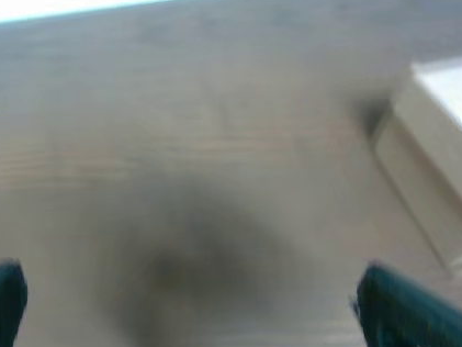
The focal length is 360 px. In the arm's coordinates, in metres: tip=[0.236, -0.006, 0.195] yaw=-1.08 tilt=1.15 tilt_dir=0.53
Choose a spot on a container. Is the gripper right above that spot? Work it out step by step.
Container: pixel (461, 178)
Spot straight below the gripper: below the picture
Error right in the picture ≈ 0.183 m
Error up in the picture ≈ 0.114 m
Picture right, in the arm's axes = (cos(yaw), sin(yaw)) = (cos(-1.08), sin(-1.08)) = (0.471, -0.882)
Picture up, in the arm's axes = (-sin(yaw), cos(yaw)) = (0.882, 0.471)
Move = error right * picture right + error up * picture up = 0.183 * (0.471, -0.882) + 0.114 * (0.882, 0.471) = (0.187, -0.108) m
New position = tip + move = (0.236, -0.006) + (0.187, -0.108) = (0.423, -0.114) m
Length of the move = sqrt(0.187^2 + (-0.108)^2) = 0.216 m
Lined up (within 0.02 m)? 0.216 >= 0.02, so no
